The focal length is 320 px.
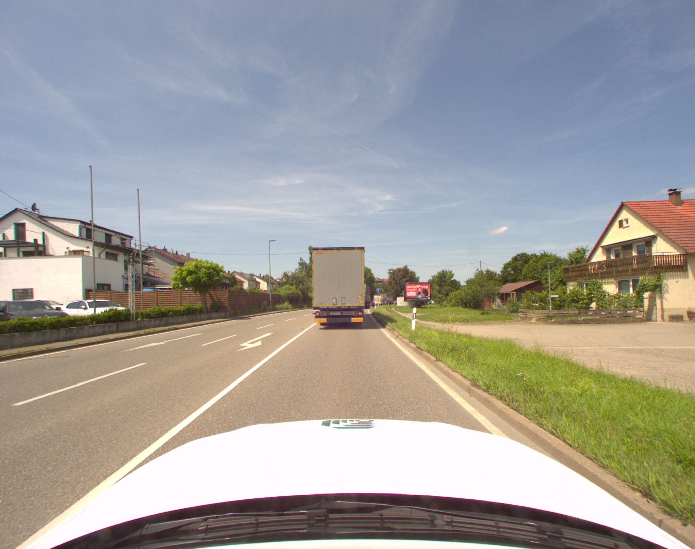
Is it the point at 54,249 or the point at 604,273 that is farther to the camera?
the point at 54,249

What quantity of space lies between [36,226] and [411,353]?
124 feet

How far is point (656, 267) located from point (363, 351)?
24.3 m

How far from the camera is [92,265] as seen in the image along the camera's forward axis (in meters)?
26.5

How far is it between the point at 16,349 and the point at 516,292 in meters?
59.2

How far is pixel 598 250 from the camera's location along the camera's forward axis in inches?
1185

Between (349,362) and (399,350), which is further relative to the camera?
(399,350)

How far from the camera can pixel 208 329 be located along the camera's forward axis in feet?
52.3

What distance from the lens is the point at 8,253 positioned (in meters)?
29.7

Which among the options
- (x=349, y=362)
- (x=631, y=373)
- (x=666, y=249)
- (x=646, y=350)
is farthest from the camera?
(x=666, y=249)

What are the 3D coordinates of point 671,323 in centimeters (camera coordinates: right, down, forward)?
(2072, 315, 2092)

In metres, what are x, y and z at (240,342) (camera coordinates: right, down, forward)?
(-3.76, 2.37, 11.13)

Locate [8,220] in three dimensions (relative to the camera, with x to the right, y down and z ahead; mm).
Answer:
(-31392, -4866, 29927)

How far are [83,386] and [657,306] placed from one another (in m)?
30.6

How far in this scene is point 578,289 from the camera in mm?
27665

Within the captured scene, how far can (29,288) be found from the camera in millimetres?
25029

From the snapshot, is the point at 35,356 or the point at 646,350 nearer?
the point at 35,356

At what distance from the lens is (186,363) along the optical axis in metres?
7.54

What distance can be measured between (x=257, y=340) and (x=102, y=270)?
2400cm

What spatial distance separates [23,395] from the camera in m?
5.09

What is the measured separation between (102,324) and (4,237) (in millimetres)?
27570

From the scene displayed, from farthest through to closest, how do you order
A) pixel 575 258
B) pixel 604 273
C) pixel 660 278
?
pixel 575 258
pixel 604 273
pixel 660 278

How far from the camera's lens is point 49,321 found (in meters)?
11.0
